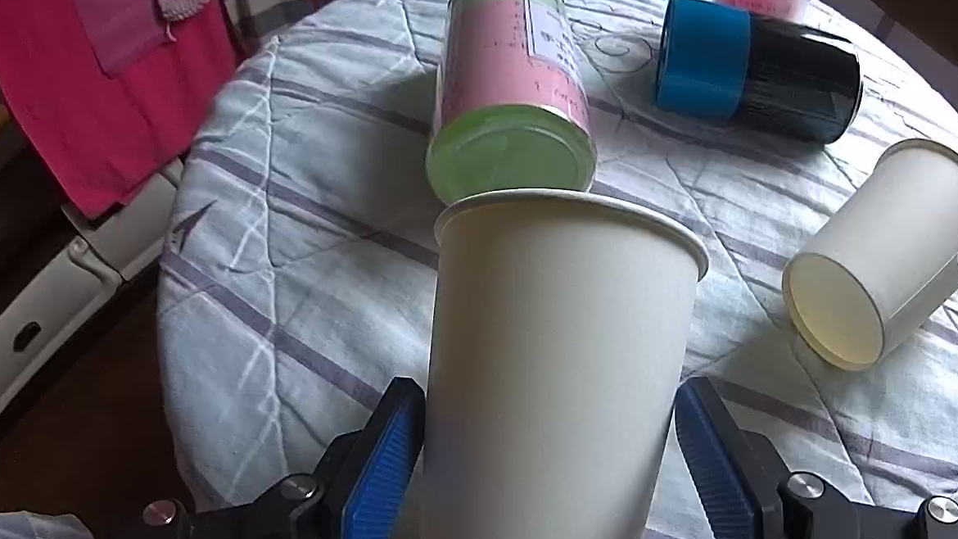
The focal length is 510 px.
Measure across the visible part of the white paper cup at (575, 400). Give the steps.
Actual size ≈ 5.4 cm
Edges: (427, 393), (671, 406)
Size in the image = √((671 − 427)² + (406 − 393)²) = 244 px
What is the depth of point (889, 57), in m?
0.33
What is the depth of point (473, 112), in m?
0.17
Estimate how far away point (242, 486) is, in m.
0.14
